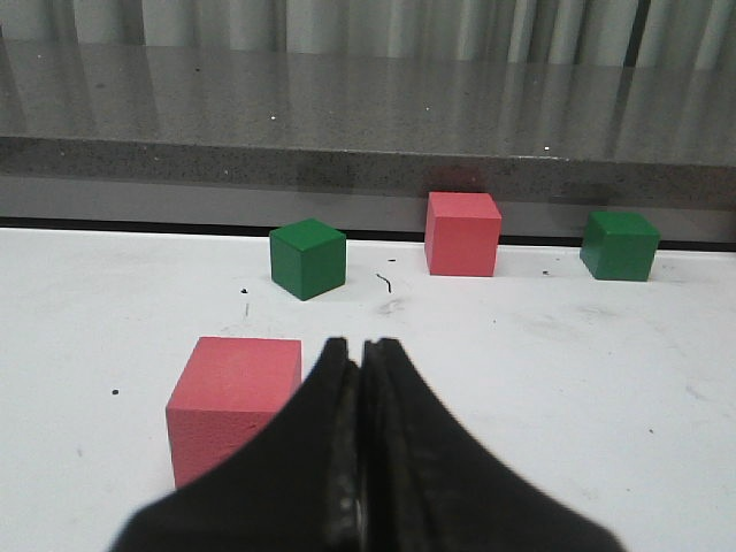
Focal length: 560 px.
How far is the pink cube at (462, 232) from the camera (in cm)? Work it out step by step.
Physical size: about 8.0 cm
Edges: (461, 275), (464, 194)
Size in the image = sqrt((464 - 461)^2 + (275 - 194)^2) = 81 px
Depth = focal length * physical size / size in the image = 560 * 8.0 / 81 = 55.3 cm
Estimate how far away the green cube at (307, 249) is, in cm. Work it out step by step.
Physical size: about 7.0 cm
Edges: (306, 220), (310, 297)
Size in the image = sqrt((310 - 306)^2 + (297 - 220)^2) = 77 px
Depth = focal length * physical size / size in the image = 560 * 7.0 / 77 = 50.9 cm
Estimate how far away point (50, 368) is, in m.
0.393
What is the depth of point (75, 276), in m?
0.506
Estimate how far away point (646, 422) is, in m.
0.370
